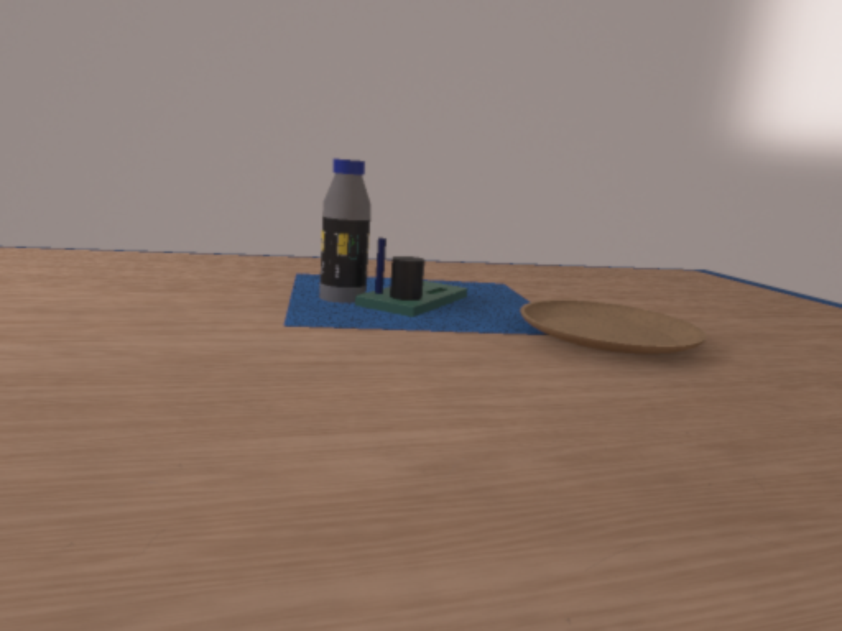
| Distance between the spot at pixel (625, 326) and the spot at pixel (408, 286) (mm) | 205 |
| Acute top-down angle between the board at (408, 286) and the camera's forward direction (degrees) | 26 |
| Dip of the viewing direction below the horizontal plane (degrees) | 14 |
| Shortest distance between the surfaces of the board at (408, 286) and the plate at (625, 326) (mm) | 82 |
